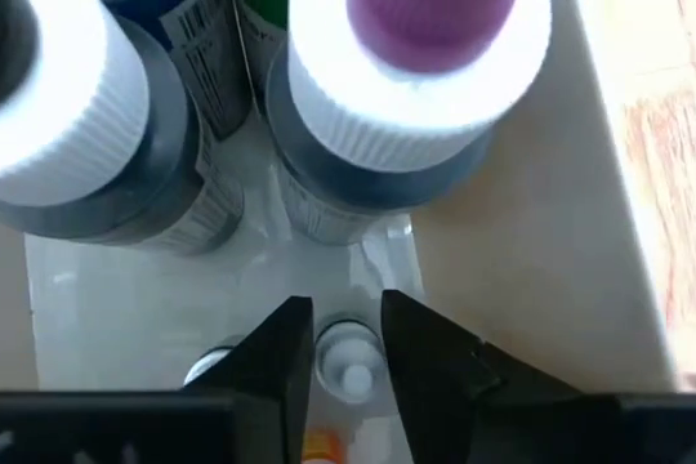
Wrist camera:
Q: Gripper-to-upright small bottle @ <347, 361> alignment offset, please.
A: Left by 0.0 in and down by 0.4 in
